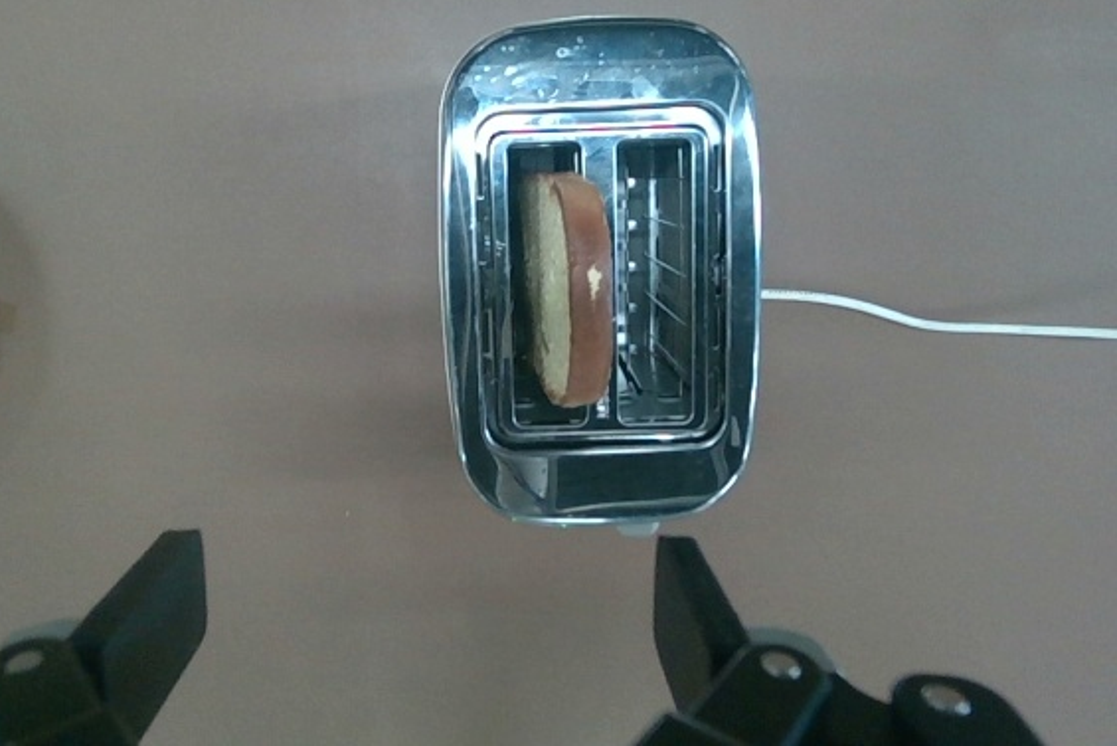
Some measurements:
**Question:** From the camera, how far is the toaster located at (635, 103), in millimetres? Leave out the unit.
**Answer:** 355

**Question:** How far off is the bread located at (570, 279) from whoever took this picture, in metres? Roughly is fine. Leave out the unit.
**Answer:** 0.32

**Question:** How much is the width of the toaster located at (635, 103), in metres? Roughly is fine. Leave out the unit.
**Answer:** 0.15

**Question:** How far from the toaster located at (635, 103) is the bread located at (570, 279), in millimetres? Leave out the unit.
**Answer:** 96

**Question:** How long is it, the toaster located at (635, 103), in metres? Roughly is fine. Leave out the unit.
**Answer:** 0.25

